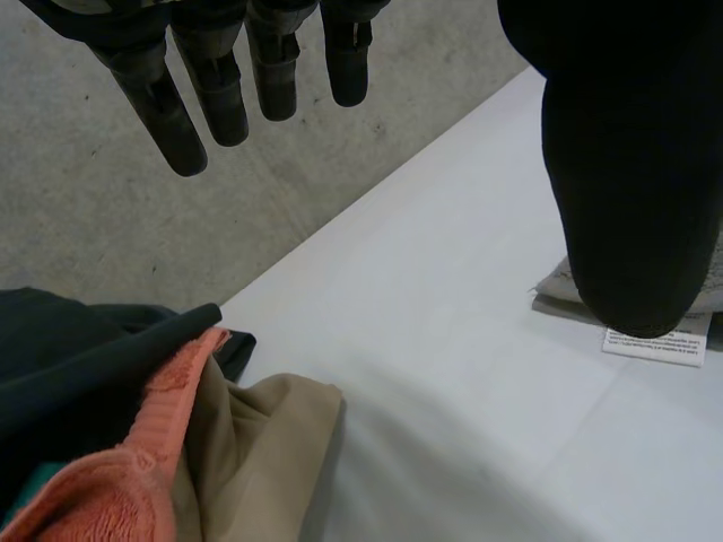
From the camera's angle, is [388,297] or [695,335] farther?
[388,297]

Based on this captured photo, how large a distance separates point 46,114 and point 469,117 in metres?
0.641

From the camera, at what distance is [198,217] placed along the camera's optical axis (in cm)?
62.8

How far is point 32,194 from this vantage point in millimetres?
530

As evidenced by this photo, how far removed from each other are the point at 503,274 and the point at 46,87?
563mm

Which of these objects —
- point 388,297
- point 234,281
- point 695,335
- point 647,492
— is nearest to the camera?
point 647,492

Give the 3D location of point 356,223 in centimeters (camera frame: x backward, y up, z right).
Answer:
(-63.7, 7.4, -0.9)

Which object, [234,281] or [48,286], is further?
[234,281]

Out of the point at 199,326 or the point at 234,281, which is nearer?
the point at 199,326

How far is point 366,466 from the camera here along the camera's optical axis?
0.254m

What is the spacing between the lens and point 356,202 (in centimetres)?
73.3

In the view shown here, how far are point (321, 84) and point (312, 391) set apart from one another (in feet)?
1.801

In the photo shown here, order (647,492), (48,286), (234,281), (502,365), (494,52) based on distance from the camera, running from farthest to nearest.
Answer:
(494,52), (234,281), (48,286), (502,365), (647,492)

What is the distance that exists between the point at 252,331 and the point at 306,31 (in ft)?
1.525

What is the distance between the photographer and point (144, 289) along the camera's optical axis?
23.83 inches

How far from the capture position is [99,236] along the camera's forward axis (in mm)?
571

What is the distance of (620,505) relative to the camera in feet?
0.571

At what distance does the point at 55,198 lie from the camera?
1.777 feet

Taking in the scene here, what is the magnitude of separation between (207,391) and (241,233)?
1.408 feet

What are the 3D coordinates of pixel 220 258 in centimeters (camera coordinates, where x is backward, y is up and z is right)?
(-65.1, 2.5, -20.8)

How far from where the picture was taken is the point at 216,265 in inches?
25.56

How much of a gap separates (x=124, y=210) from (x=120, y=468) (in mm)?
477

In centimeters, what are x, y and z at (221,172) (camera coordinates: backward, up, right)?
(-63.5, 14.8, -20.2)
